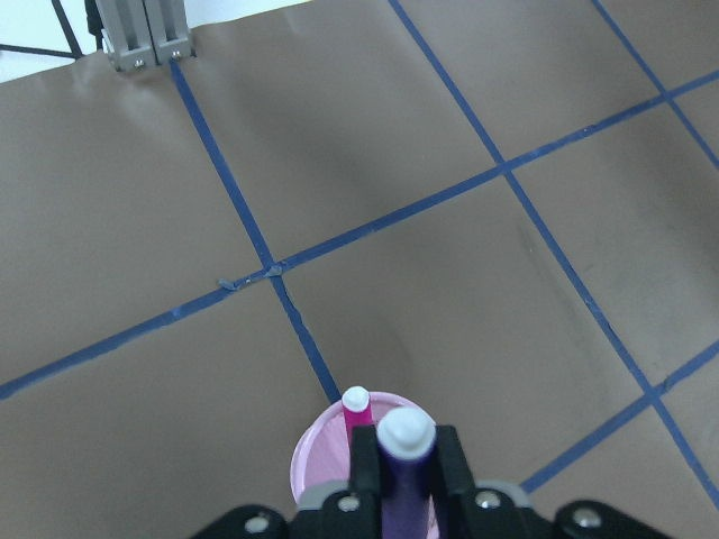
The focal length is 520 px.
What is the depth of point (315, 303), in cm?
41.6
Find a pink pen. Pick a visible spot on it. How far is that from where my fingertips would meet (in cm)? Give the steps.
Where the fingertips would meet: at (402, 458), depth ≈ 16.0 cm
Pink pen: at (355, 399), depth ≈ 28.1 cm
Ahead = object depth - fingertip depth = 28.1 - 16.0 = 12.1 cm
Right of the fingertips ≈ -1.6 cm
Down from the fingertips ≈ 1.1 cm
Total distance = √(ahead² + right² + down²) = √(12.1² + (-1.6)² + 1.1²) = 12.3 cm
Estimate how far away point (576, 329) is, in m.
0.456
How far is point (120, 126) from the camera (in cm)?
43.3
